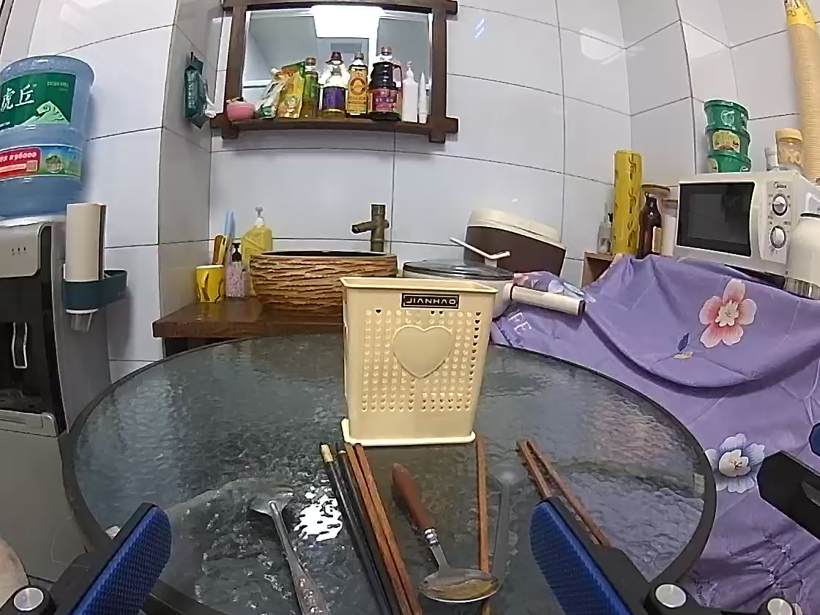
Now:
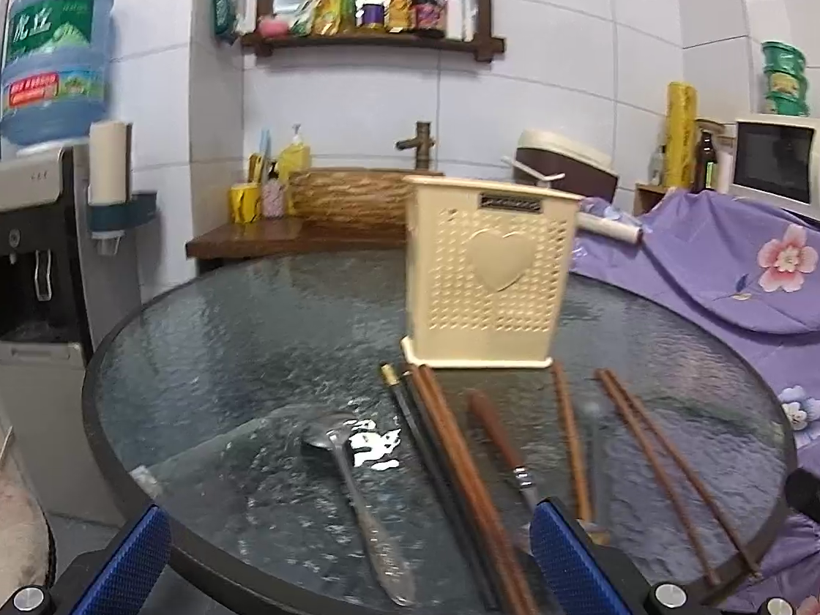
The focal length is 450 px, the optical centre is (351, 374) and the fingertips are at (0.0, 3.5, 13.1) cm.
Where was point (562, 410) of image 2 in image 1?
[478, 480]
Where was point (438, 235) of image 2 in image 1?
[366, 332]
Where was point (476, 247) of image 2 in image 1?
[400, 341]
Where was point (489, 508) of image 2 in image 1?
[399, 563]
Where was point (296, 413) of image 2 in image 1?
[244, 486]
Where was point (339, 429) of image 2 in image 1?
[279, 499]
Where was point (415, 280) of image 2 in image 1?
[349, 370]
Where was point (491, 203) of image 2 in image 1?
[412, 301]
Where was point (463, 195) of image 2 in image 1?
[387, 296]
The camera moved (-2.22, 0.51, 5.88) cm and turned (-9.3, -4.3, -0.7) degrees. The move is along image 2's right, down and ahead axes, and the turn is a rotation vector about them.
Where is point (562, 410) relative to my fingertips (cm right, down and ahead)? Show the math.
Match in image 1: (478, 480)
Lens distortion: too large to triangulate
Depth by eye: about 31.4 cm
Right of the camera: about 16.0 cm
Down from the camera: about 2.7 cm
From the fingertips = (right, down, depth) - fingertips = (16.0, 2.7, 31.4) - (0.0, 3.5, 13.1) = (16.0, -0.8, 18.3) cm
Between the fingers? no
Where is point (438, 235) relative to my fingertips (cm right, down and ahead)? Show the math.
Match in image 1: (366, 332)
Lens distortion: too large to triangulate
Depth by eye: about 32.6 cm
Right of the camera: about 6.6 cm
Down from the camera: about -10.6 cm
From the fingertips = (right, down, depth) - fingertips = (6.6, -10.6, 32.6) - (0.0, 3.5, 13.1) = (6.6, -14.1, 19.5) cm
Between the fingers? no
